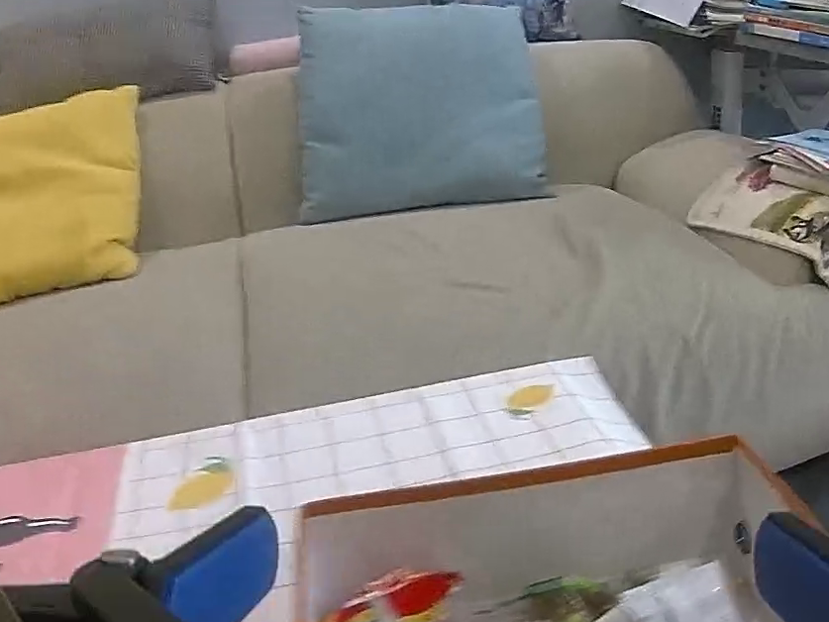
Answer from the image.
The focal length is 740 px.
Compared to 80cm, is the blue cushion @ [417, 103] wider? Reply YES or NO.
NO
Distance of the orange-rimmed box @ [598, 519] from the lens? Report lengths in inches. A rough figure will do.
Its depth is about 19in.
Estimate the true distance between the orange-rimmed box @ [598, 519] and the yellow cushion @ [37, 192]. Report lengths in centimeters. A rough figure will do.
My estimate is 110cm.
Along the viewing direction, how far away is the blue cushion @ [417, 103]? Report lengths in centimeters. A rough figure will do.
The blue cushion @ [417, 103] sits about 126cm away.
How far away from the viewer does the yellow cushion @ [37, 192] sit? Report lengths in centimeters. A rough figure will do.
That's 104cm.
